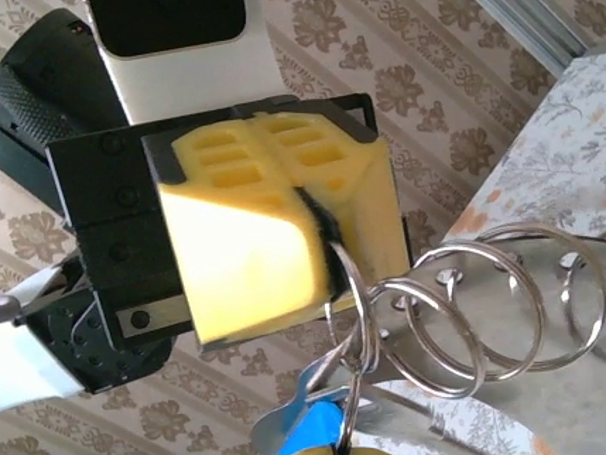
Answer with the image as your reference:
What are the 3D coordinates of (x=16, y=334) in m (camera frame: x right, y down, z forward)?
(-0.140, 0.052, 0.272)

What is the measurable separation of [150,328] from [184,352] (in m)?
0.621

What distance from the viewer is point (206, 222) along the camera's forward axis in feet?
0.350

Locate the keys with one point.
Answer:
(307, 433)

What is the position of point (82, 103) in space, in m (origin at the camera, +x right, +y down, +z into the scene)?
(-0.087, -0.048, 0.226)

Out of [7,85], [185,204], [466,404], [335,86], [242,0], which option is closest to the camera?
[185,204]

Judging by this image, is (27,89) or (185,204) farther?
(27,89)

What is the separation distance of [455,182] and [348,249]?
28.32 inches

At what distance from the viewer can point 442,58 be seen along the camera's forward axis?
75.1 cm

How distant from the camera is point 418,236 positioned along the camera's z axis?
0.791 meters

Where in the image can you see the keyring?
(486, 317)

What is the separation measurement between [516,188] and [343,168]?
585 millimetres

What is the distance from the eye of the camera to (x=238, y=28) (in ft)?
0.533

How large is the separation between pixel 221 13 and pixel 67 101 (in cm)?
9.6

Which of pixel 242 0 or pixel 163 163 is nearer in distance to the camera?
pixel 163 163

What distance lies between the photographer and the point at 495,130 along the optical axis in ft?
2.558

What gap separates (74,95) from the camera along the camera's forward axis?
22.5 centimetres

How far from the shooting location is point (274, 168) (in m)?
0.116

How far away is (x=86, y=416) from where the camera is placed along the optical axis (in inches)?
30.06
